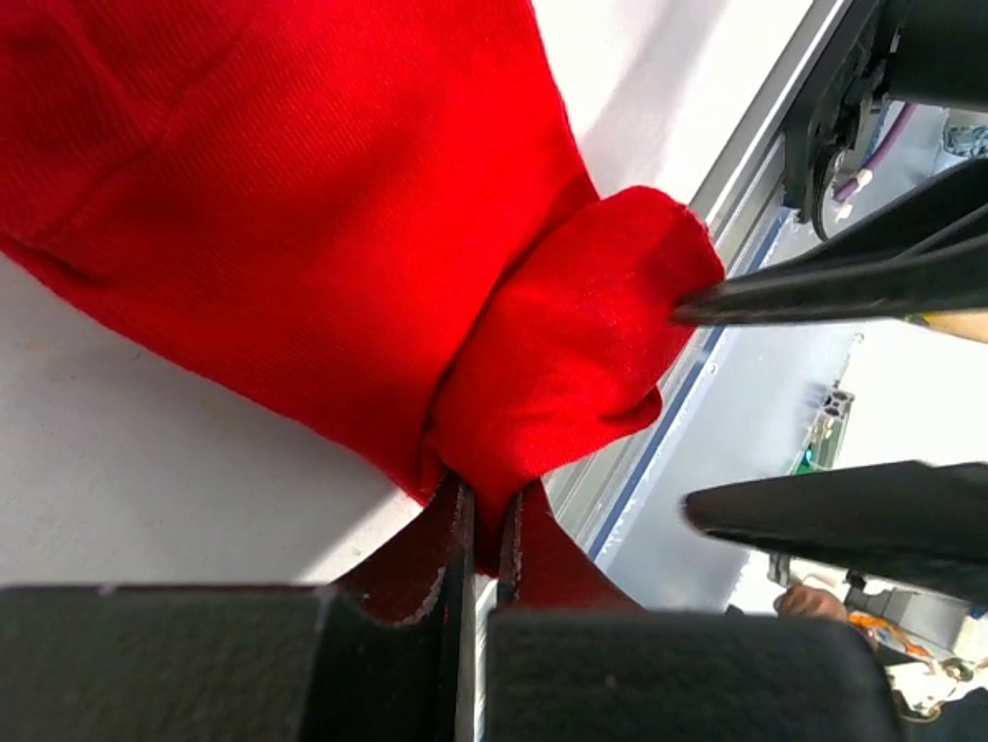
1. Please report the distance between the fingertips and the red fabric sock.
0.075 meters
